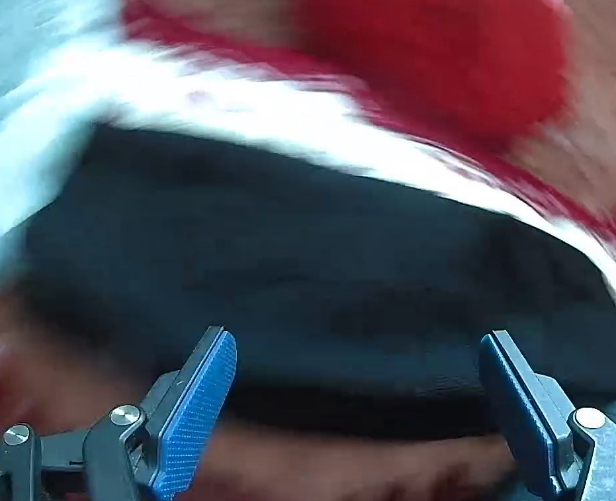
point (458, 458) depth (from camera) - 19.7 centimetres
depth at point (377, 223) - 24.4 centimetres
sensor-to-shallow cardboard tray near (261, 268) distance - Not in this picture
